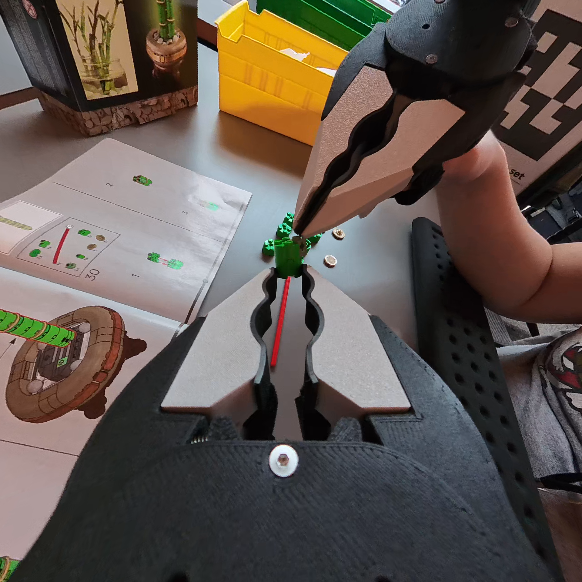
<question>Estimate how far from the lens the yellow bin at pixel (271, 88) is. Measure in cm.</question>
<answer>approx. 36.9 cm</answer>
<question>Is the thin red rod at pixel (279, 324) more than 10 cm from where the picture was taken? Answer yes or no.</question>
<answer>yes</answer>
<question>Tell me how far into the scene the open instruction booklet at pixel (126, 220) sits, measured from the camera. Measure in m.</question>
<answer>approx. 0.232 m</answer>
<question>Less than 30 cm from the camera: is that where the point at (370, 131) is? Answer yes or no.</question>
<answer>yes</answer>
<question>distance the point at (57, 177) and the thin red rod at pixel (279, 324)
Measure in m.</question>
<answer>approx. 0.254 m</answer>
